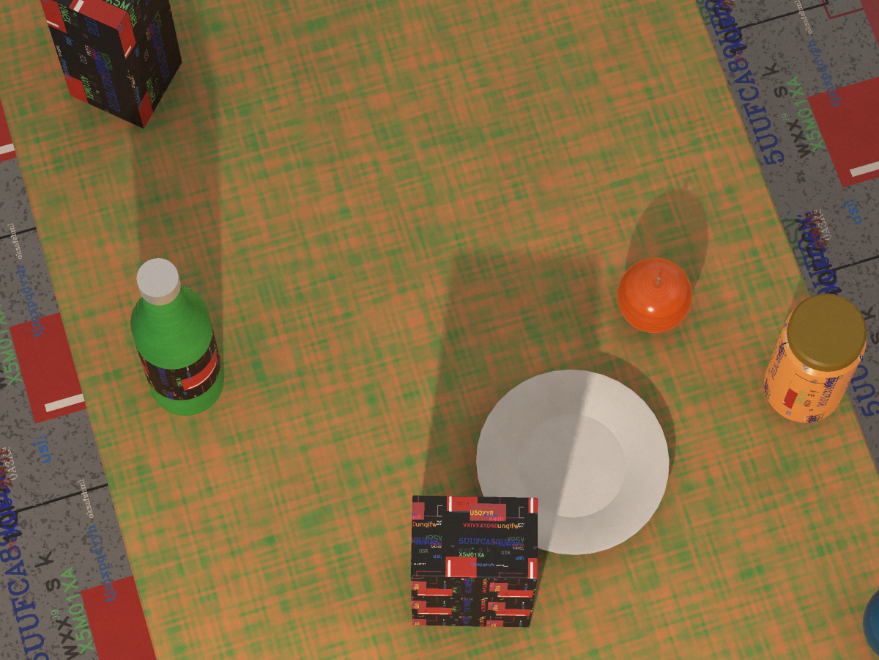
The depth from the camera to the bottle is 6 ft.
